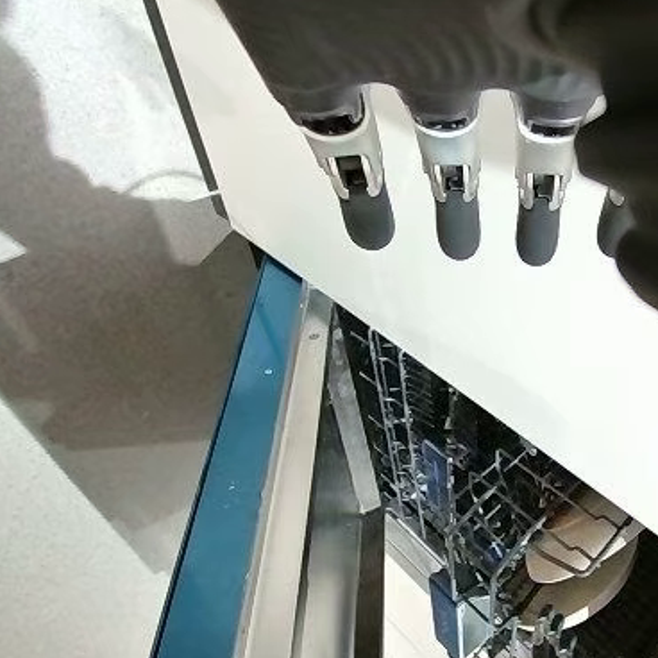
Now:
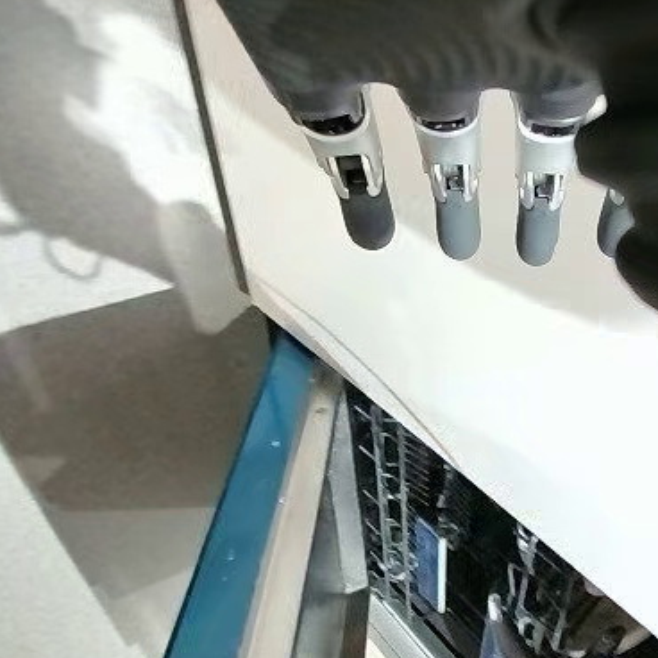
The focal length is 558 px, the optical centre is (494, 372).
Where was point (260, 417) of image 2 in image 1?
[250, 346]
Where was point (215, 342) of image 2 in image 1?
[199, 272]
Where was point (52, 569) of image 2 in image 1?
[68, 507]
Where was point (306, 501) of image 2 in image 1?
[306, 428]
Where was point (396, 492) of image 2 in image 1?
[400, 416]
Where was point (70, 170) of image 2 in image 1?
[17, 89]
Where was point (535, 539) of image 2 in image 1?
[538, 451]
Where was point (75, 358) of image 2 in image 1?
[56, 296]
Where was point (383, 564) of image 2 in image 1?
[394, 484]
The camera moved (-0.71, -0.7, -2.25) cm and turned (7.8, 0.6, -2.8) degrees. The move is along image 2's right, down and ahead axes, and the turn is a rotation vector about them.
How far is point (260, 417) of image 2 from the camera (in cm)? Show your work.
Same point in image 1: (250, 346)
Lens distortion: small
With the camera's turn undone = (250, 346) rotated by (-7.8, -0.6, 2.8) degrees = (242, 410)
Parallax in x = 242 - 260 = -18 px
Pixels from centre = 242 - 494 = -252 px
Depth = (focal length * move right - pixels from centre * move ahead) / parallax = (558 * (-0.71) - (-252) * (-2.25)) / (-18) = (-396.18 - 567) / (-18) = -963.18 / (-18) = 53.5 cm
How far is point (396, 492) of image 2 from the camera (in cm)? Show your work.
Same point in image 1: (400, 416)
Lens distortion: small
With the camera's turn undone = (400, 416) rotated by (-7.8, -0.6, 2.8) degrees = (388, 489)
Parallax in x = 388 - 396 = -8 px, too small to triangulate
Estimated depth ≈ 69.6 cm
